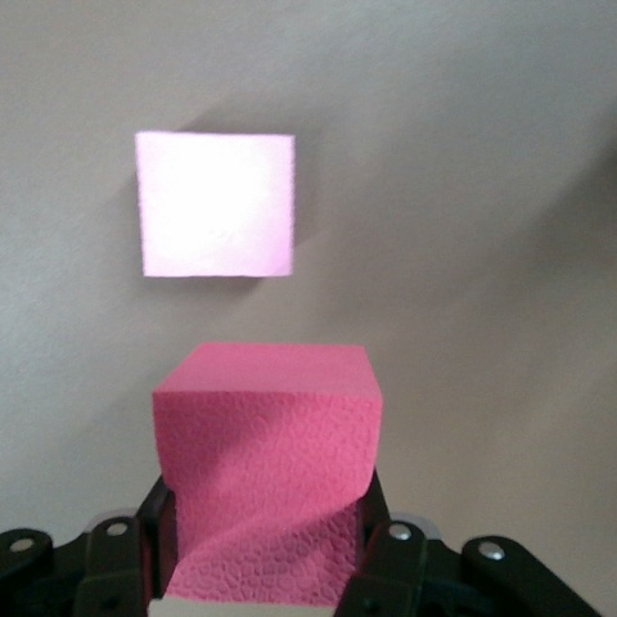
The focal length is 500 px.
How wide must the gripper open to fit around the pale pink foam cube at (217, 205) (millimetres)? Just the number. 64
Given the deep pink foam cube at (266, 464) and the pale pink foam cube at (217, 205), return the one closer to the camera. deep pink foam cube
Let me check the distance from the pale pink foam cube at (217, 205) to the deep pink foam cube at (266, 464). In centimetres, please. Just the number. 12.1
